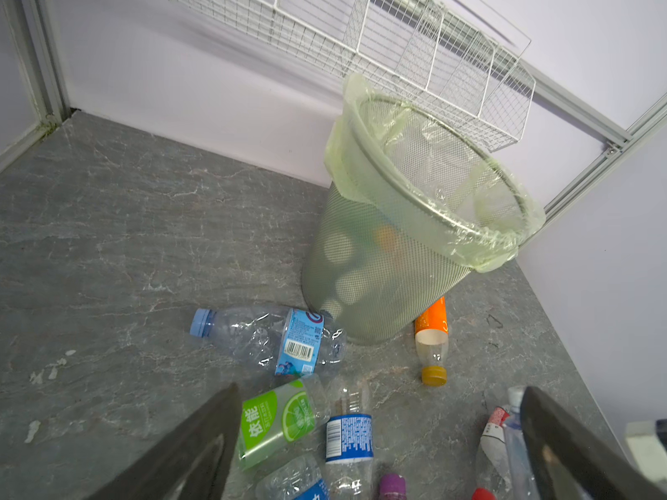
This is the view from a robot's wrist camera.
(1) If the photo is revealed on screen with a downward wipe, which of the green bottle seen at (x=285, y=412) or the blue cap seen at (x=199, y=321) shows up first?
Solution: the blue cap
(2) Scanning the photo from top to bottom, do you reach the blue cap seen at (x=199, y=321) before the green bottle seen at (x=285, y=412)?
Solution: yes
